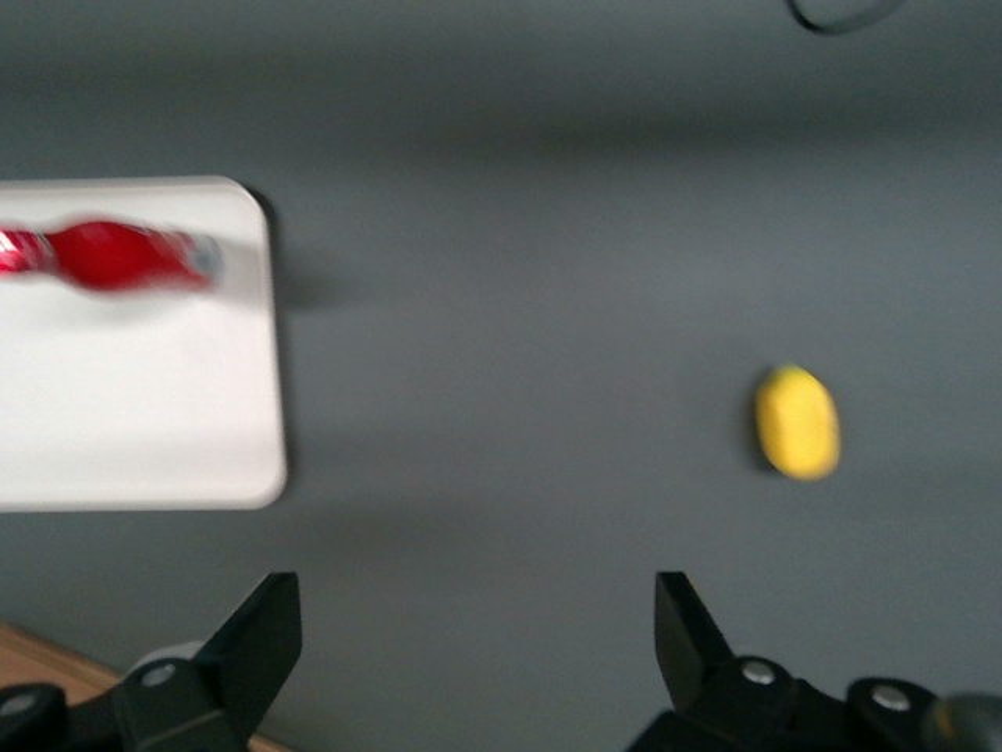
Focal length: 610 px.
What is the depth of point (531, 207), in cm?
48.8
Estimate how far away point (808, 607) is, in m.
0.53
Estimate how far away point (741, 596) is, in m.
0.53
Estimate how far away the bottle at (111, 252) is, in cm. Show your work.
Real span ≈ 4.4 cm
Endpoints: (111, 221), (111, 290)
Apparent span = 290 - 221 = 69 px
Depth = focal length × real span / apparent span = 610 × 4.4 / 69 = 38.9 cm
